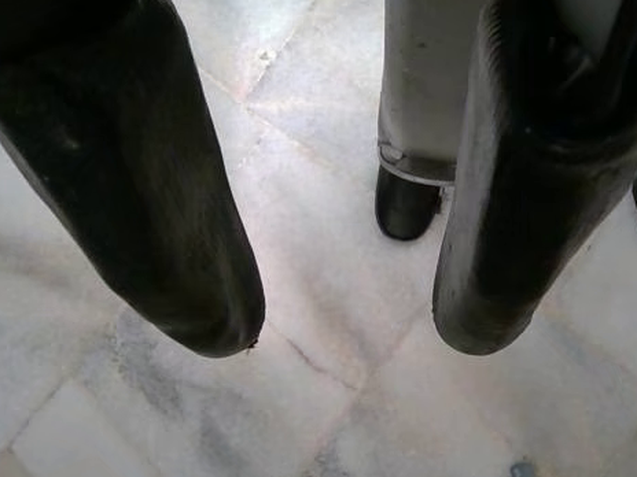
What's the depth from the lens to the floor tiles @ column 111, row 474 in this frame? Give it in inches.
~25.6 inches
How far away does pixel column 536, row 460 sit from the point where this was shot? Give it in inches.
~23.4 inches
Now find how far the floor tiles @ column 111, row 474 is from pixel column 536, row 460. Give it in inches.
~19.3 inches
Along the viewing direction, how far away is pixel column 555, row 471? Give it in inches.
~23.2 inches
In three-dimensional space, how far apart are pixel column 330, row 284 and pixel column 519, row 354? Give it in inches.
~9.1 inches
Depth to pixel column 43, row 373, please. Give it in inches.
~26.5 inches
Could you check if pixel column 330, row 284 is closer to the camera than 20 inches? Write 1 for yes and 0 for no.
0
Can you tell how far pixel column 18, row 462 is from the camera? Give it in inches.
~26.2 inches
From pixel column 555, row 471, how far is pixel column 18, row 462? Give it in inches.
~24.7 inches
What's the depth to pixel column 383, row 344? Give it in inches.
~24.7 inches
